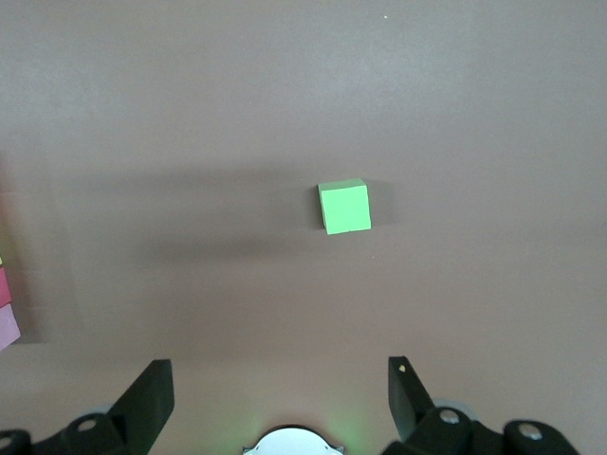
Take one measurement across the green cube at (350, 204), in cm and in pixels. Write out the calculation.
True size ≈ 6.0 cm
Opposite edges: (322, 209), (368, 202)
Size in the image = √((368 - 322)² + (209 - 202)²) = 47 px
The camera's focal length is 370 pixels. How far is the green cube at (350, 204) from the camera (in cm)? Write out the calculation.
Depth = focal length · true size / size in the image = 370 · 6.0 / 47 = 47.2 cm
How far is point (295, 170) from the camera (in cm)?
52.3
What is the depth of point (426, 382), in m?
0.630
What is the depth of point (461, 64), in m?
0.479
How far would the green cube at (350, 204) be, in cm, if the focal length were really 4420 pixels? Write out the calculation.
Depth = focal length · true size / size in the image = 4420 · 6.0 / 47 = 564.3 cm
